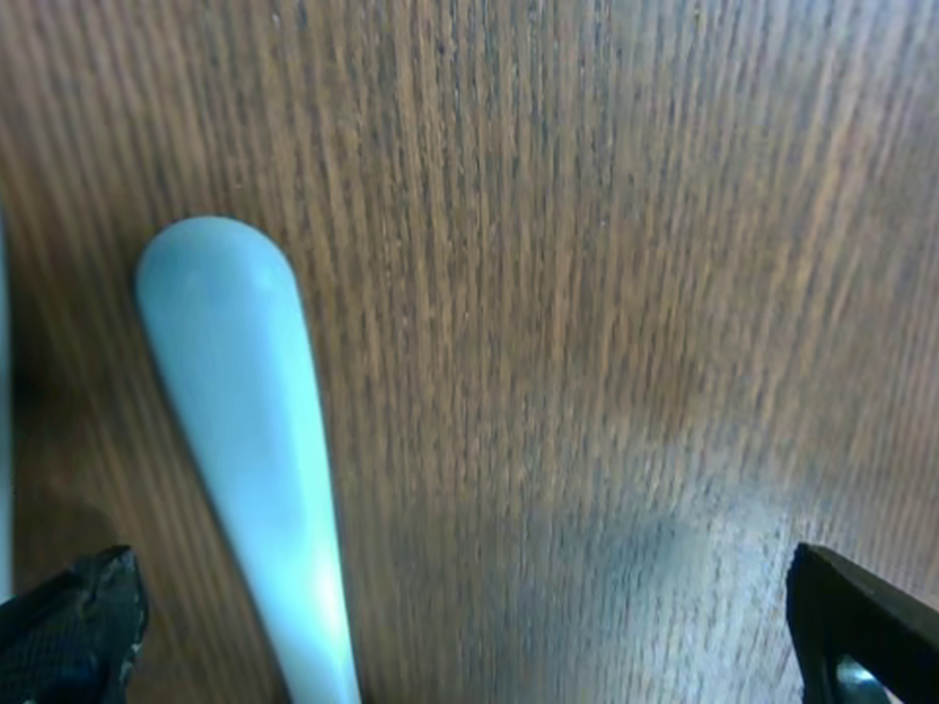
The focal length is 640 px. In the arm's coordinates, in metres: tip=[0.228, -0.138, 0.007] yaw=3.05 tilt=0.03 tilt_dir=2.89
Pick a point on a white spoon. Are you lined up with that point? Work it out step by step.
White spoon: at (214, 284)
Where the gripper would land: (446, 502)
Gap right in the picture ≈ -0.032 m
Gap up in the picture ≈ 0.044 m
Picture right, in the arm's axes = (cos(yaw), sin(yaw)) = (cos(3.05), sin(3.05)) = (-0.996, 0.091)
Picture up, in the arm's axes = (-sin(yaw), cos(yaw)) = (-0.091, -0.996)
Move = gap right × picture right + gap up × picture up = -0.032 × (-0.996, 0.091) + 0.044 × (-0.091, -0.996) = (0.028, -0.047) m
New position = tip + move = (0.228, -0.138) + (0.028, -0.047) = (0.256, -0.185) m
Length of the move = √(0.028² + (-0.047)²) = 0.055 m
Lined up (within 0.02 m)? 0.055 ≥ 0.02, so no
